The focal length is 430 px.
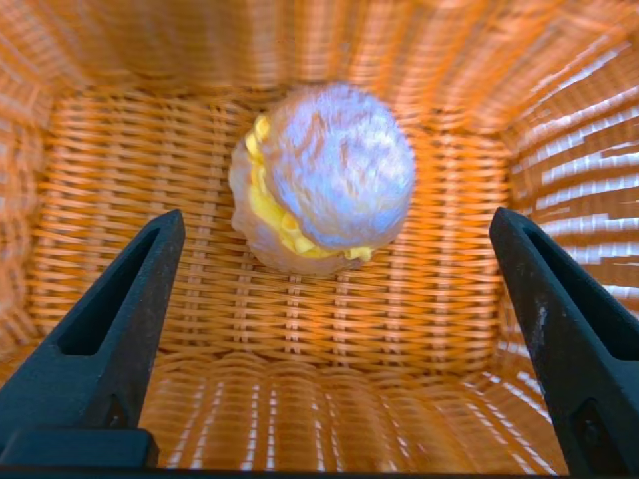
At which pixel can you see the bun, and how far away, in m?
(328, 179), 0.164 m

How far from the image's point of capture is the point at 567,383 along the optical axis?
3.39 inches

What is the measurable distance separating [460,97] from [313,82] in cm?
7.1

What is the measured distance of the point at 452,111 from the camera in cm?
22.0

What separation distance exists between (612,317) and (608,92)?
13.4cm

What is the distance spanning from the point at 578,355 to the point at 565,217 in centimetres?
13.6

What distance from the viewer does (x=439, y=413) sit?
186 millimetres

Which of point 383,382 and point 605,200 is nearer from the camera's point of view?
point 605,200

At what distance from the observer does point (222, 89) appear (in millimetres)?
211

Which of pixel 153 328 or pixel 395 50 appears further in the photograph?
pixel 395 50

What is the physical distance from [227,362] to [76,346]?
130 mm

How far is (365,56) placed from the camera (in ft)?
0.63

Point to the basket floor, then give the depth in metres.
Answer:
(281, 326), 0.210 metres

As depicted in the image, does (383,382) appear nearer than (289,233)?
No

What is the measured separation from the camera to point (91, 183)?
204 mm

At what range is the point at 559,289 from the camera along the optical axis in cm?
9.1

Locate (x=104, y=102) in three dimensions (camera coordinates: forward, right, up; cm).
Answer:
(20.9, -10.7, 6.8)

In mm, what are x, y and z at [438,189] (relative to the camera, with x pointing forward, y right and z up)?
(224, 60, 25)

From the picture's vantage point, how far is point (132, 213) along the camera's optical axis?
20.6 cm
